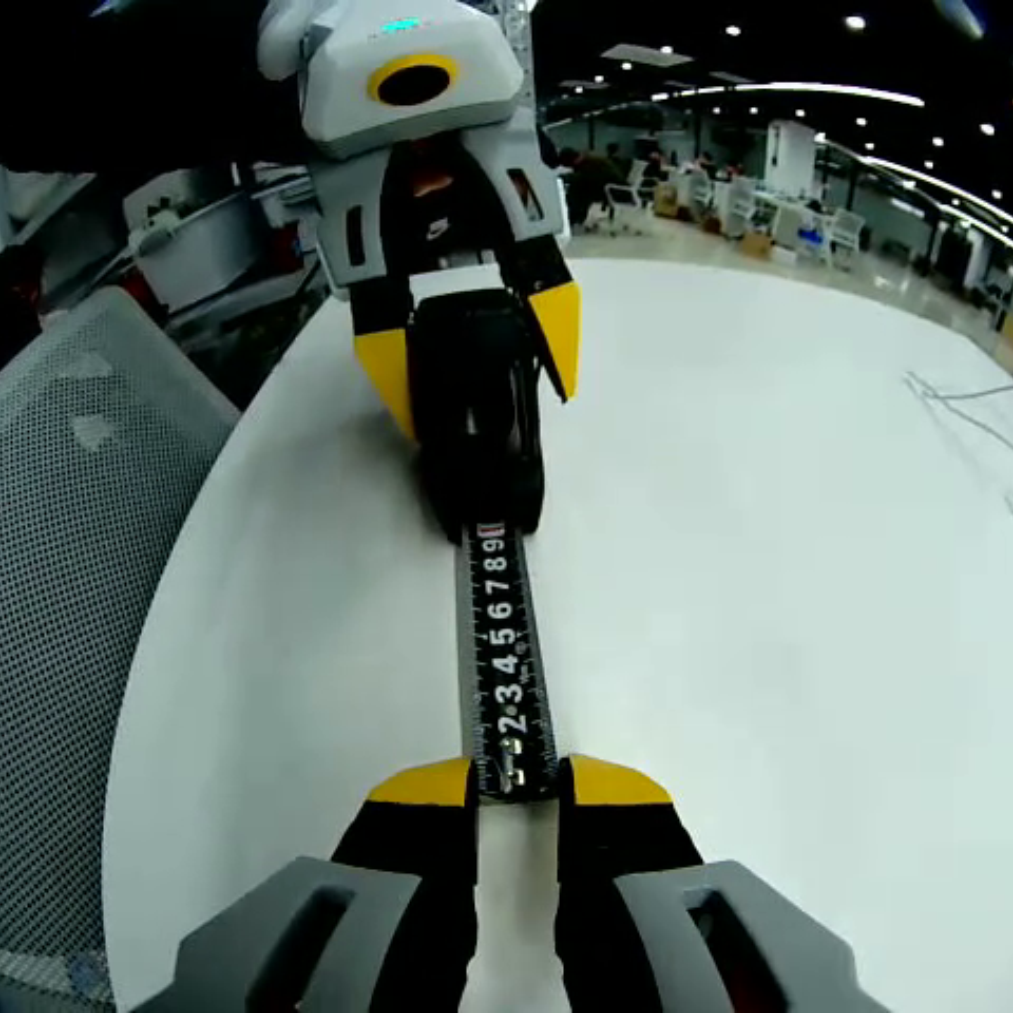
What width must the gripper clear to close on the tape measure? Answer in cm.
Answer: 2.5 cm
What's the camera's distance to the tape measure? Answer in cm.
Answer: 11.9 cm
